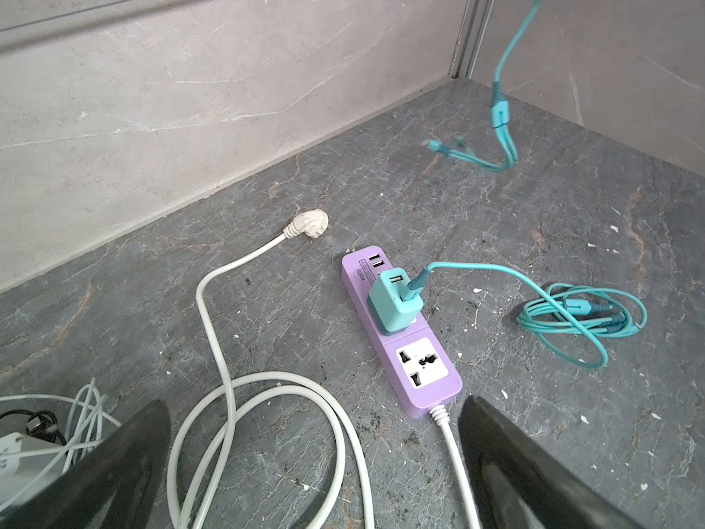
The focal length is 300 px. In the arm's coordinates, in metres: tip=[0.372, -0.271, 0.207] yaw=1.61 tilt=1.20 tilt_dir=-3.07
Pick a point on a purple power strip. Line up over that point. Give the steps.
Purple power strip: at (417, 399)
Where the gripper would land: (333, 487)
Gap right in the picture ≈ 0.072 m
Gap up in the picture ≈ 0.051 m
Picture right, in the arm's axes = (cos(yaw), sin(yaw)) = (cos(1.61), sin(1.61)) = (-0.039, 0.999)
Picture up, in the arm's axes = (-sin(yaw), cos(yaw)) = (-0.999, -0.039)
Move = gap right × picture right + gap up × picture up = 0.072 × (-0.039, 0.999) + 0.051 × (-0.999, -0.039) = (-0.054, 0.070) m
New position = tip + move = (0.372, -0.271) + (-0.054, 0.070) = (0.318, -0.201) m
Distance to move = √((-0.054)² + 0.070²) = 0.088 m
Lined up already (within 0.02 m)? 0.088 ≥ 0.02, so no
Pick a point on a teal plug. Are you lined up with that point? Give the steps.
Teal plug: at (396, 313)
Where the gripper would land: (333, 487)
Gap right in the picture ≈ 0.059 m
Gap up in the picture ≈ 0.102 m
Picture right, in the arm's axes = (cos(yaw), sin(yaw)) = (cos(1.61), sin(1.61)) = (-0.039, 0.999)
Picture up, in the arm's axes = (-sin(yaw), cos(yaw)) = (-0.999, -0.039)
Move = gap right × picture right + gap up × picture up = 0.059 × (-0.039, 0.999) + 0.102 × (-0.999, -0.039) = (-0.104, 0.055) m
New position = tip + move = (0.372, -0.271) + (-0.104, 0.055) = (0.268, -0.216) m
Distance to move = √((-0.104)² + 0.055²) = 0.118 m
Lined up (within 0.02 m)? 0.118 ≥ 0.02, so no
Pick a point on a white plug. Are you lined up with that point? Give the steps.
White plug: at (308, 223)
Where the gripper would land: (333, 487)
Gap right in the picture ≈ -0.017 m
Gap up in the picture ≈ 0.240 m
Picture right, in the arm's axes = (cos(yaw), sin(yaw)) = (cos(1.61), sin(1.61)) = (-0.039, 0.999)
Picture up, in the arm's axes = (-sin(yaw), cos(yaw)) = (-0.999, -0.039)
Move = gap right × picture right + gap up × picture up = -0.017 × (-0.039, 0.999) + 0.240 × (-0.999, -0.039) = (-0.239, -0.026) m
New position = tip + move = (0.372, -0.271) + (-0.239, -0.026) = (0.133, -0.297) m
Distance to move = √((-0.239)² + (-0.026)²) = 0.240 m
Lined up (within 0.02 m)? 0.240 ≥ 0.02, so no
